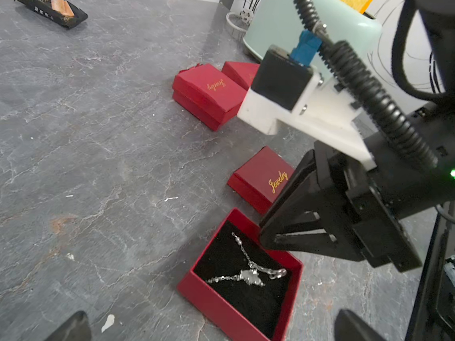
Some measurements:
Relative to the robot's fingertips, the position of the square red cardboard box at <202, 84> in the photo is higher.
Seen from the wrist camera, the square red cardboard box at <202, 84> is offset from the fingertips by 13 millimeters left.
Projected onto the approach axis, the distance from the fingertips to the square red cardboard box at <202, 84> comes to 313 millimeters.
